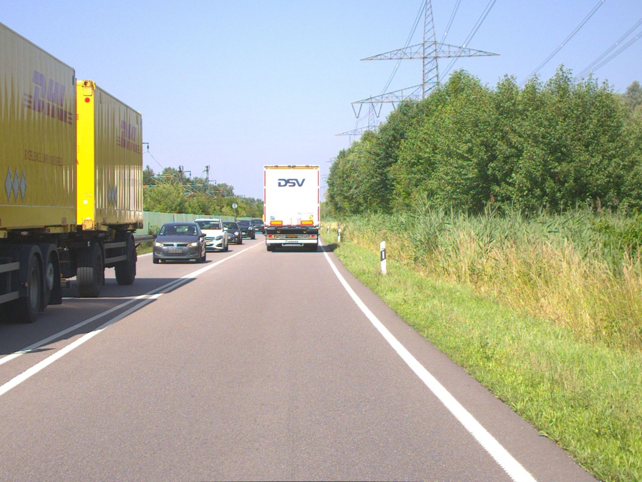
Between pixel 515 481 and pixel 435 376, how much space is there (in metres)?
5.48

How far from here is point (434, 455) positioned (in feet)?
28.9

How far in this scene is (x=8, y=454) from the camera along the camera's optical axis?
8.93 meters

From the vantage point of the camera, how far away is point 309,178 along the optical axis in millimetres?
62147

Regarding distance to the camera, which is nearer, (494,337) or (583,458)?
(583,458)

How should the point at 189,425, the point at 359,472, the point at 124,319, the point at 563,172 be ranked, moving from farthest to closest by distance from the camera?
1. the point at 563,172
2. the point at 124,319
3. the point at 189,425
4. the point at 359,472

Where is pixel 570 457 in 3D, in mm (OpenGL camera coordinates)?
(1596, -1372, -8812)

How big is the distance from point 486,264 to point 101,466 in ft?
70.3

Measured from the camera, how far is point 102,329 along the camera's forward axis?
18.7 m

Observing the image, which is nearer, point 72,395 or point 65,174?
point 72,395

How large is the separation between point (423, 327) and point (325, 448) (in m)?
10.1

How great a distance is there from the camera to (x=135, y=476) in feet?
27.0

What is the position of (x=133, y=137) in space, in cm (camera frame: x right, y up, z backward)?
(-398, 216, -2903)

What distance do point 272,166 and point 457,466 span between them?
53.7m

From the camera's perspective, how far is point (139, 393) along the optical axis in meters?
11.9

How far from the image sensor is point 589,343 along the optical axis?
16754mm

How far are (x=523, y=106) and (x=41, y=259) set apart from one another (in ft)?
98.9

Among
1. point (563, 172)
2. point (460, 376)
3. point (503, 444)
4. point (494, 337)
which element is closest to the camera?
point (503, 444)

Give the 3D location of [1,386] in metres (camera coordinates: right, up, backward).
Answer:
(-2.90, -1.30, -12.40)

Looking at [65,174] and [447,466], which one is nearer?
[447,466]

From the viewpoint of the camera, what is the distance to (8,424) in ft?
33.3

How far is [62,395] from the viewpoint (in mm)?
11744

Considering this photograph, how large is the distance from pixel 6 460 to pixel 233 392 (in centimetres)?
358
